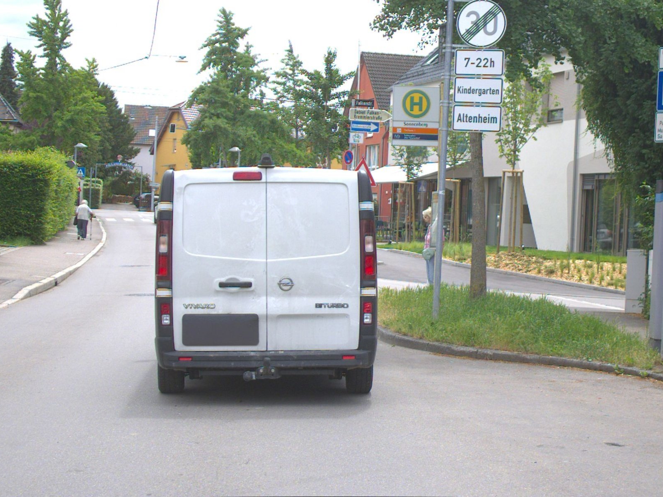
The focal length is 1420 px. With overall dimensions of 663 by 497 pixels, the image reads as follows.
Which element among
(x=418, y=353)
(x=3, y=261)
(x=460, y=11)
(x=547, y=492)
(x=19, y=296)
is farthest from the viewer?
(x=3, y=261)

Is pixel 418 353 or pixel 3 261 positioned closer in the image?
pixel 418 353

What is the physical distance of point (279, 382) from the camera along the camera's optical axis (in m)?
11.0

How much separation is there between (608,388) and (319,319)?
3.53 metres

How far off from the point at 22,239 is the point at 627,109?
23.7 meters

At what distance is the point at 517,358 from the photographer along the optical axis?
49.9 ft

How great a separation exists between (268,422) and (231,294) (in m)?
1.04

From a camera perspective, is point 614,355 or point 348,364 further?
point 614,355

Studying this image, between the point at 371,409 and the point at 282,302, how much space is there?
1.20 metres

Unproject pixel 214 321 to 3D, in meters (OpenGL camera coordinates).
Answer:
(-0.91, -0.57, -11.05)

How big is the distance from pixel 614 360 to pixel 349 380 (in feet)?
13.2

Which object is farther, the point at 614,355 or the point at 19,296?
the point at 19,296

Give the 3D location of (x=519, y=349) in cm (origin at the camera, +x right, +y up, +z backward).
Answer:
(205, -110, -1551)

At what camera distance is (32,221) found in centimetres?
4338

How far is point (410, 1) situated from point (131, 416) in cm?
869

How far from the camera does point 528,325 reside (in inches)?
622

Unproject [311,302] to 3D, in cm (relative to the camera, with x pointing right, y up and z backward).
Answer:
(-15, -42, -1118)

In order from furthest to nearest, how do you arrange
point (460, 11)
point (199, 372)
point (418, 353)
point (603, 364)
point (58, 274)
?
point (58, 274) → point (460, 11) → point (418, 353) → point (603, 364) → point (199, 372)

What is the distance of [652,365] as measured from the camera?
14.4m

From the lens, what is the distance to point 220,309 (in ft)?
36.4

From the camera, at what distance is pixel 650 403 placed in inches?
484

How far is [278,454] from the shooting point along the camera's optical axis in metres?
9.29

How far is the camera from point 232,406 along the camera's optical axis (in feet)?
37.9
